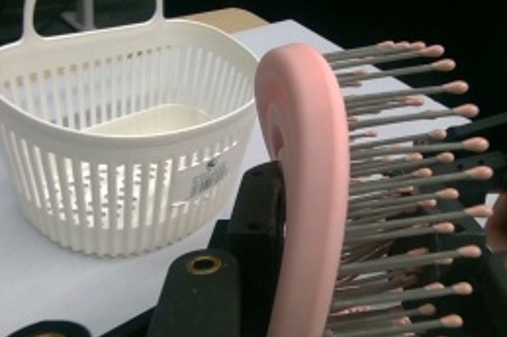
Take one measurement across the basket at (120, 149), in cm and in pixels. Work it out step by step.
Physical size ≈ 16.6 cm
Edges: (20, 206), (188, 20)
Size in the image = sqrt((188 - 20)^2 + (206 - 20)^2) = 251 px
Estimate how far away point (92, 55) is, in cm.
27.1
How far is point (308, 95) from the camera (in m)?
0.066
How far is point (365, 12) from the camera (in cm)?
137.6
